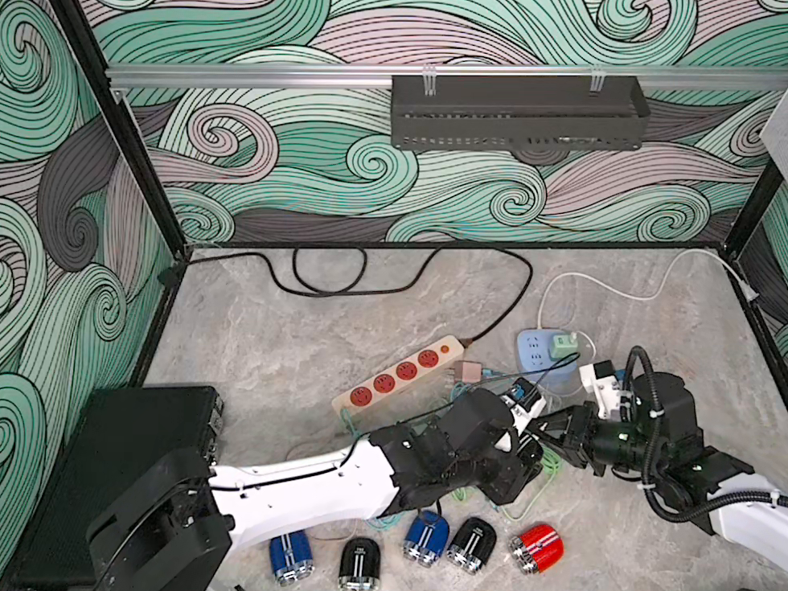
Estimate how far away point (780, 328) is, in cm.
112.9
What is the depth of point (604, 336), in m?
1.09
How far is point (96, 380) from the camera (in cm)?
98.4
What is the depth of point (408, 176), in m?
1.16
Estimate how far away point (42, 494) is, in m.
0.84
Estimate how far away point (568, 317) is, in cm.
111.8
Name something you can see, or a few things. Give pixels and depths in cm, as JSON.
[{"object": "black electric shaver", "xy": [474, 541], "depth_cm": 82.0}, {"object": "white power strip cable", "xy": [749, 293], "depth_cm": 119.0}, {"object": "black power strip cable", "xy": [318, 268], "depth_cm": 120.8}]
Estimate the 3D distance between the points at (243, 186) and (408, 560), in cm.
75.7
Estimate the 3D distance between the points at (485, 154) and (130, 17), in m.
0.63
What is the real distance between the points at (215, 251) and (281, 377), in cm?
37.8
